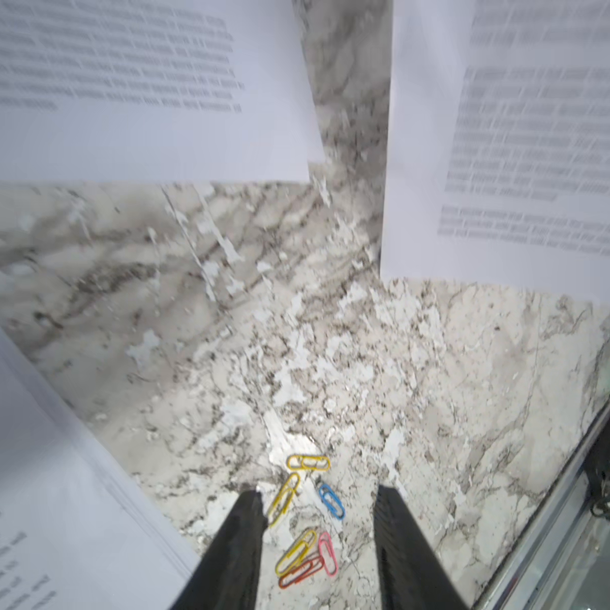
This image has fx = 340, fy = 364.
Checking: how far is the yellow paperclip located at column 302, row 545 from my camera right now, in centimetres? Looking through the camera, the yellow paperclip located at column 302, row 545 is about 19.1 cm away.
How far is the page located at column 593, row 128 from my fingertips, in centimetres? Measured at the fingertips, my distance to the page located at column 593, row 128 is 17.6 cm.
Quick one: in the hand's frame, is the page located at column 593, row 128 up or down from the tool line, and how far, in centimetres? The gripper's vertical error to the page located at column 593, row 128, expressed in its own frame, is 8.8 cm up.
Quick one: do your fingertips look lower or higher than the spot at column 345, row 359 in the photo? In the photo, the fingertips appear lower than the spot at column 345, row 359.
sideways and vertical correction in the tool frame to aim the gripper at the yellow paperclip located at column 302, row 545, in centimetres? To line the gripper up with the yellow paperclip located at column 302, row 545 in its own frame, it should move 0.5 cm to the left and 10.7 cm down.
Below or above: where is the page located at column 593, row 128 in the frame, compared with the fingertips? The page located at column 593, row 128 appears above the fingertips in the frame.
